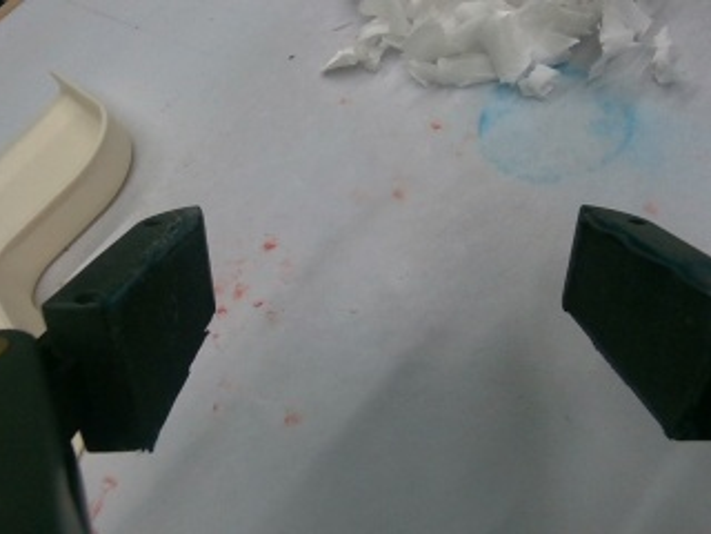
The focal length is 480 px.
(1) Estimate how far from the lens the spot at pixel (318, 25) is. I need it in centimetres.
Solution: 22 centimetres
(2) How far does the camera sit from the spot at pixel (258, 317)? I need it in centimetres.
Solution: 15 centimetres
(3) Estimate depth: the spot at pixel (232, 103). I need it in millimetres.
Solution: 208 millimetres
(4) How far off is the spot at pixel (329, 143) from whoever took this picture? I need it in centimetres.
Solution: 18 centimetres
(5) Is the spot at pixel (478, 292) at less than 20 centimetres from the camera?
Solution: yes
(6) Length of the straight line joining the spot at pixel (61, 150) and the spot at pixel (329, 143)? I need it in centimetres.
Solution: 14 centimetres
